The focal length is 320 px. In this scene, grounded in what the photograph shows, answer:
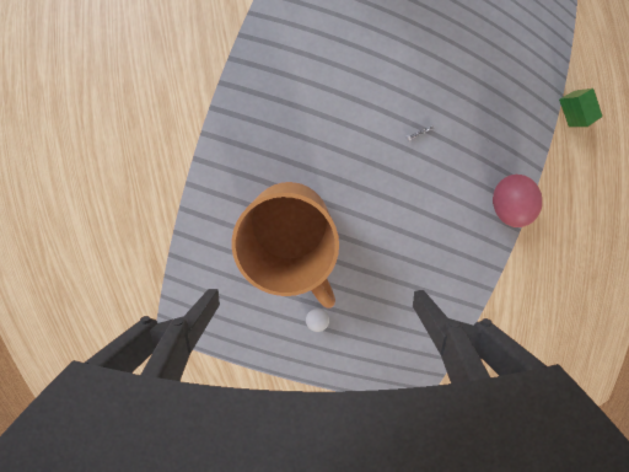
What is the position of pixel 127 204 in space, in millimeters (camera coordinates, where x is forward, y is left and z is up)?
(306, 203, 34)

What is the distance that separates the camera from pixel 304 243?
12.59 inches

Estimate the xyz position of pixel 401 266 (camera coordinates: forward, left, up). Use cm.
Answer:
(33.4, -9.3, -3.2)

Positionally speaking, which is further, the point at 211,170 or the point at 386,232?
the point at 386,232

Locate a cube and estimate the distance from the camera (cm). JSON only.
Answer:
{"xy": [581, 108], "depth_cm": 25.9}

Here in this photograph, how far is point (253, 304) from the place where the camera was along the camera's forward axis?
13.34 inches

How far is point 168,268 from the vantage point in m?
0.325

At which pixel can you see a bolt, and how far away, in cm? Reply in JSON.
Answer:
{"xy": [419, 133], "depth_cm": 29.5}

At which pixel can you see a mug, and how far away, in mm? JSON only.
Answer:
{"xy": [288, 242], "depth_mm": 319}

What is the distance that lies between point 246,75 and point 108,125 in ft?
0.527

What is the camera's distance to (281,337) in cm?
35.1

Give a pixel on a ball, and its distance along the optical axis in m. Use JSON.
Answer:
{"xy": [317, 320], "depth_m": 0.321}

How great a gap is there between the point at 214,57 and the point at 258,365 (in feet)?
1.135

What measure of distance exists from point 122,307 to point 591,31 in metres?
0.736

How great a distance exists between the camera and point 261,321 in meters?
0.345

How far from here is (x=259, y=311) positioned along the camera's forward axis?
1.120ft

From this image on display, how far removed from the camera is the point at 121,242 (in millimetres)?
316

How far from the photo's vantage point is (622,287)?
0.368 meters

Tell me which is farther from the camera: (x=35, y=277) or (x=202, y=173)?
(x=35, y=277)

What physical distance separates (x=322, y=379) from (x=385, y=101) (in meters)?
0.324

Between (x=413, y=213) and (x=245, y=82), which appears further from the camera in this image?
(x=413, y=213)
